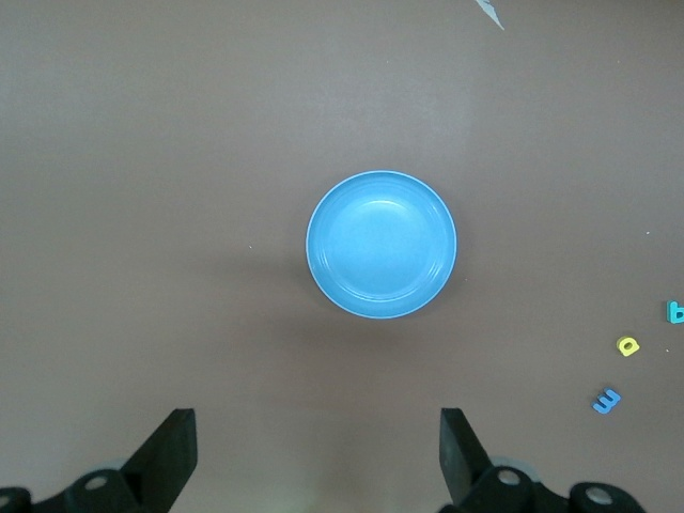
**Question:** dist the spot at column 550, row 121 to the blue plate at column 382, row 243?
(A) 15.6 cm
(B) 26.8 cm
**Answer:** B

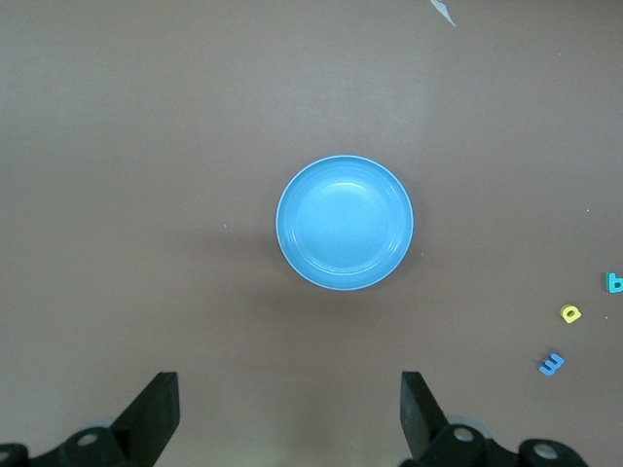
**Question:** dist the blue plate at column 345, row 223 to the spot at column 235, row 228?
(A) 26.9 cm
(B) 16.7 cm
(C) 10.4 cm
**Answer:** B

